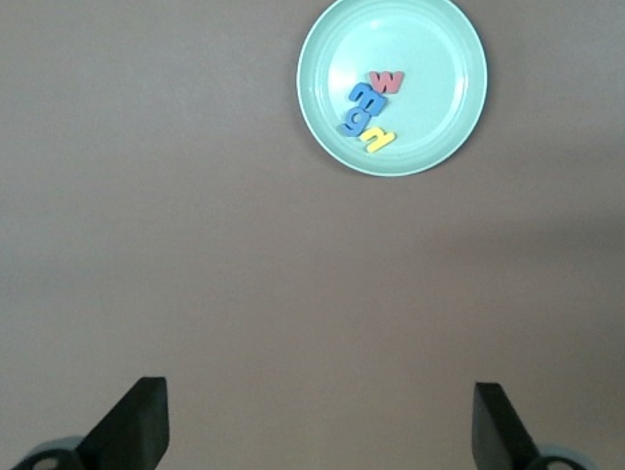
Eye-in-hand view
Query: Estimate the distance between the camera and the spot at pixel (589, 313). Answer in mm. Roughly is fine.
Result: around 585 millimetres
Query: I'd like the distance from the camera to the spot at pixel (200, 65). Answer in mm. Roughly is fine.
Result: around 585 millimetres
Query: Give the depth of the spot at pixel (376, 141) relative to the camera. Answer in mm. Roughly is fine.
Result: around 566 millimetres
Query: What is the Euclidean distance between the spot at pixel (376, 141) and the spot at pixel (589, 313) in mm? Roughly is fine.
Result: around 320 millimetres
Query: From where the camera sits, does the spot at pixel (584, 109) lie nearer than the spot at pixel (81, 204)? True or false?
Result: true
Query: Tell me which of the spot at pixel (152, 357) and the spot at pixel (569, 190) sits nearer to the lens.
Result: the spot at pixel (569, 190)
